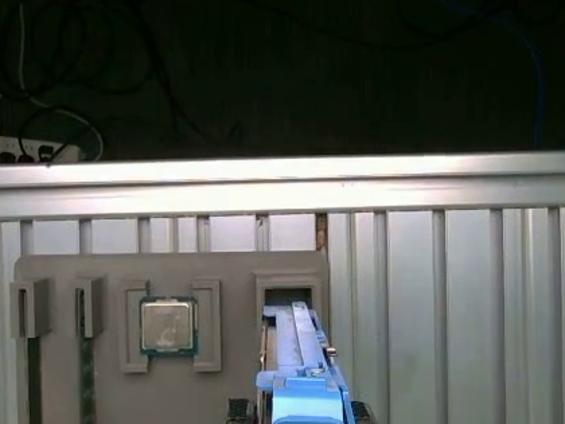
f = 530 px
> Would a 2 in slot accommodate the processor chip widthwise? Write 1 for yes and 0 for no.
1
> Work out how far the processor chip is from the camera's viewpoint.
Around 13.3 in.
